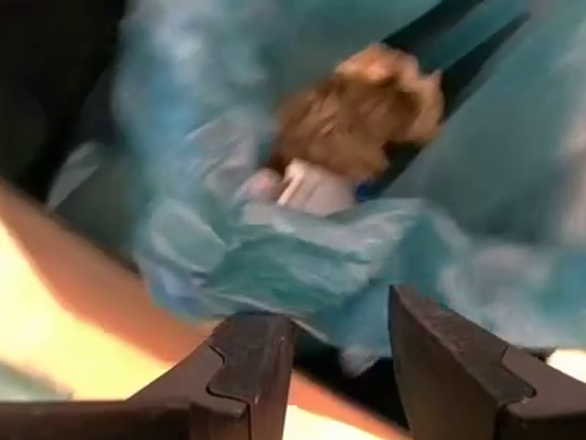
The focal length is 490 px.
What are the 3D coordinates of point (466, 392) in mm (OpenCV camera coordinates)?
(25, 24, 68)

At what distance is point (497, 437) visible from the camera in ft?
0.197

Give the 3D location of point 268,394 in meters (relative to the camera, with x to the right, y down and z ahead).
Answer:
(-0.003, 0.025, 0.071)

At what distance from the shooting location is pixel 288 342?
0.094 m

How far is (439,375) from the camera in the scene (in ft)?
0.252

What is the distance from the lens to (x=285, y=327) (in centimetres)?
8.7

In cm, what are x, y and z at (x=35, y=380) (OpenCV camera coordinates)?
(-14.0, 8.7, 26.4)

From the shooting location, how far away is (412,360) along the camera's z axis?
0.089m

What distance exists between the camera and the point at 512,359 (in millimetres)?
70

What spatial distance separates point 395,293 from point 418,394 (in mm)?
22

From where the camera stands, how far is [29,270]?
0.983 feet

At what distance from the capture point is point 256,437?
64 millimetres

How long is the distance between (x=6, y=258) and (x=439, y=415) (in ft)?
0.958

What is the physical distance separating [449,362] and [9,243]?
298 millimetres

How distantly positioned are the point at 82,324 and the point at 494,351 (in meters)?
0.287

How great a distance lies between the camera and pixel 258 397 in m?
0.063
